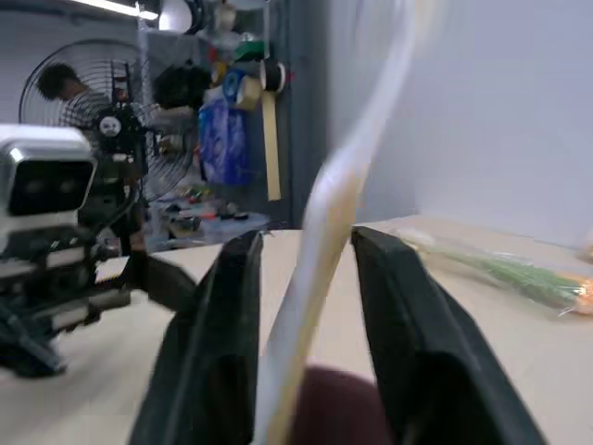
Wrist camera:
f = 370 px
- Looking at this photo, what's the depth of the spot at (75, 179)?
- ~204 millimetres
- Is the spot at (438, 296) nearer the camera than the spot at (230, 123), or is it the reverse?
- the spot at (438, 296)
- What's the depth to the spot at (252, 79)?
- ~1065 millimetres
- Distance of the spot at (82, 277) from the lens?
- ~209 millimetres
